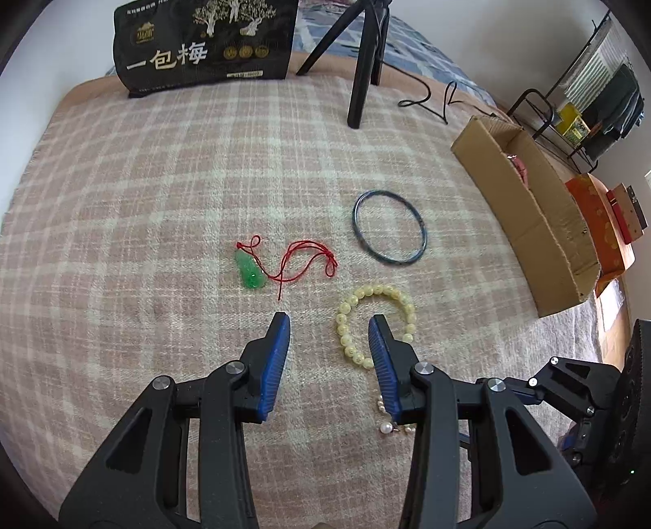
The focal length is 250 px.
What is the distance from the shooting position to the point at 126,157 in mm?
173

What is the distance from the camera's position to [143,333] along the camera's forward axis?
128 mm

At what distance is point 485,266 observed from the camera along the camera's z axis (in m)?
0.214

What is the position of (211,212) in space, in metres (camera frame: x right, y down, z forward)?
(-0.087, -0.034, 0.173)

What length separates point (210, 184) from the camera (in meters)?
0.183

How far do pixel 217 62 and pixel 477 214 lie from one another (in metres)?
0.356

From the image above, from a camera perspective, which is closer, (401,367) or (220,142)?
(401,367)

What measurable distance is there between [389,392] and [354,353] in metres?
0.086

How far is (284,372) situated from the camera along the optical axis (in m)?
0.144

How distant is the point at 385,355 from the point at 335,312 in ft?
0.270

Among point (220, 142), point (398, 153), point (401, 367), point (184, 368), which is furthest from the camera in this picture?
point (398, 153)

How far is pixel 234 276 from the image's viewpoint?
16.1 cm

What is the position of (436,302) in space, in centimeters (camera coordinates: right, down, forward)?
(8.8, 3.6, 18.6)

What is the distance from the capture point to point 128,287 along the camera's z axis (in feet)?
0.447

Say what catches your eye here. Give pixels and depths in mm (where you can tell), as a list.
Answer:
- thin dark bangle [390,227]
- bead bracelet [345,308]
- green pendant [250,272]: 163 mm

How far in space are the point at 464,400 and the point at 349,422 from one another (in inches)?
4.12

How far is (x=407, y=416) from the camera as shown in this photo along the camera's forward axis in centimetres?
6.1

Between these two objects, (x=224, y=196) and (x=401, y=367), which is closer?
(x=401, y=367)
